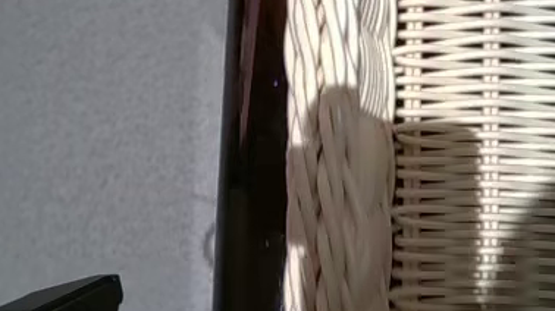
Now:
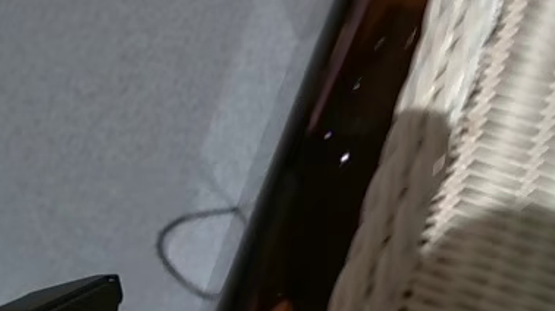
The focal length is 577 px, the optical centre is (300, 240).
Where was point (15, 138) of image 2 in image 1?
[18, 261]
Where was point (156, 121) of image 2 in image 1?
[143, 201]
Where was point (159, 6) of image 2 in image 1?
[111, 90]
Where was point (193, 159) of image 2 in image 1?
[189, 227]
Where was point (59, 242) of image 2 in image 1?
out of view
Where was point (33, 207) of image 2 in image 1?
out of view
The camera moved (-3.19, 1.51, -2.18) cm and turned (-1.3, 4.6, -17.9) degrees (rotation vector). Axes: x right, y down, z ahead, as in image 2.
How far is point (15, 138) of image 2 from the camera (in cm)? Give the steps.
Match in image 1: (18, 261)
Lens distortion: small
With the camera's turn undone = (18, 261) rotated by (1.3, -4.6, 17.9) degrees = (-32, 150)
Shift in x = -32 - 15 = -47 px
Pixels from centre = -32 - 300 = -332 px
Depth = (focal length × move right - pixels from centre × move ahead) / shift = (577 × (-3.19) - (-332) × (-2.18)) / (-47) = (-1840.63 - 723.76) / (-47) = -2564.39 / (-47) = 54.6 cm
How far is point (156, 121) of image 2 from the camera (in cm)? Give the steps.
Match in image 1: (143, 201)
Lens distortion: small
With the camera's turn undone = (143, 201) rotated by (1.3, -4.6, 17.9) degrees = (115, 132)
Shift in x = 115 - 156 = -41 px
Pixels from centre = 115 - 300 = -185 px
Depth = (focal length × move right - pixels from centre × move ahead) / shift = (577 × (-3.19) - (-185) × (-2.18)) / (-41) = (-1840.63 - 403.3) / (-41) = -2243.93 / (-41) = 54.7 cm
